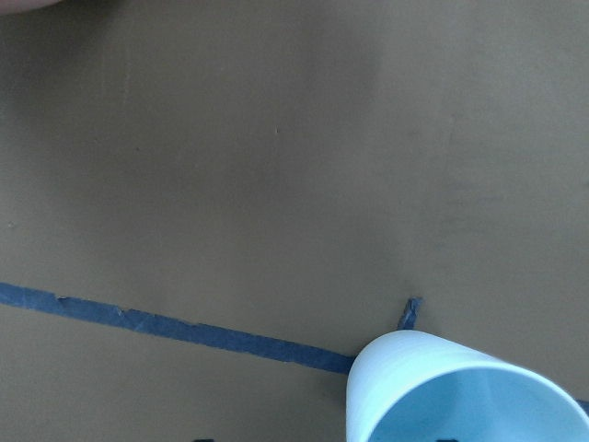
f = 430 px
(1) Tell me how far into the scene the spot at (24, 152) sits, measured from the camera. Use mm. Number only.
Solution: 201
(2) Tell me how far into the scene the spot at (63, 77) sits, measured from the camera. Use mm. Number only.
Solution: 202
(3) Tell me how far into the scene the spot at (58, 379) sits, measured from the camera. Use mm. Number only.
Solution: 200
(4) Tell me how far into the scene the spot at (278, 138) sits, measured from the camera. Use mm. Number only.
Solution: 203
(5) Tell me how far into the scene the spot at (550, 276) sits, measured from the camera. Use mm. Number only.
Solution: 204
